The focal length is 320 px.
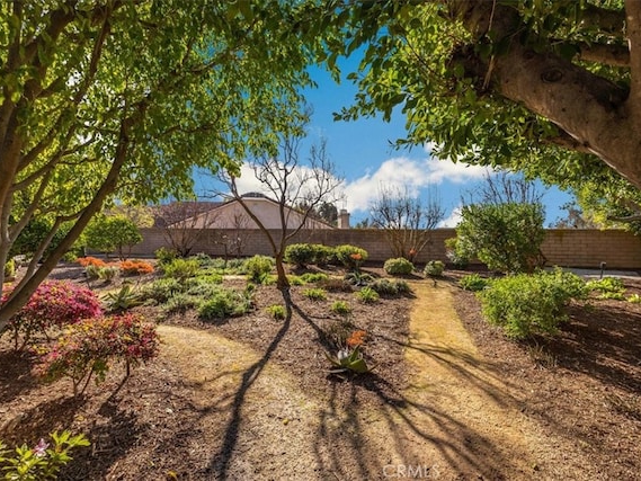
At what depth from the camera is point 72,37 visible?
6.85 ft

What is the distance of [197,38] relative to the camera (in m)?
2.62

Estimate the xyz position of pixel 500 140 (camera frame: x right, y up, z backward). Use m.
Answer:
(1.52, 0.85, -2.77)

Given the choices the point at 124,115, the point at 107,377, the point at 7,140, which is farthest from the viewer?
the point at 107,377

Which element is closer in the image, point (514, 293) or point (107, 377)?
point (107, 377)

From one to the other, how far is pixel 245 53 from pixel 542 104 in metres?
2.31

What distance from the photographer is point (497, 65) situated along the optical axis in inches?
67.8

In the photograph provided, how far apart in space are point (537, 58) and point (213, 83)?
9.01 ft

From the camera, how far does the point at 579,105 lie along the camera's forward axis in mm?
1422

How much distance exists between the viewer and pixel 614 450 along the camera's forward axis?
2798 millimetres

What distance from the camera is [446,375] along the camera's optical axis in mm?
4126

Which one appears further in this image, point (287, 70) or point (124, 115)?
point (287, 70)

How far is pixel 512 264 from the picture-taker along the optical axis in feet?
27.3

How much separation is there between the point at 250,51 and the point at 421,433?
3551 mm

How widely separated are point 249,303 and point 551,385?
202 inches

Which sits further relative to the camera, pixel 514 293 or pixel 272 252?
pixel 272 252

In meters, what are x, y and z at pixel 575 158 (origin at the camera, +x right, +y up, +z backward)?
(3.21, 1.04, -4.17)

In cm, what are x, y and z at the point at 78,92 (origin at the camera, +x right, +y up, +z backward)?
(-173, 105, -221)

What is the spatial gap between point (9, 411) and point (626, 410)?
622 cm

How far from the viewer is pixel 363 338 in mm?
4993

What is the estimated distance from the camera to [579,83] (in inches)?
57.1

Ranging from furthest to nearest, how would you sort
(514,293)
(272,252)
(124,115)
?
1. (272,252)
2. (514,293)
3. (124,115)

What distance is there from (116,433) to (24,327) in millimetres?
2759
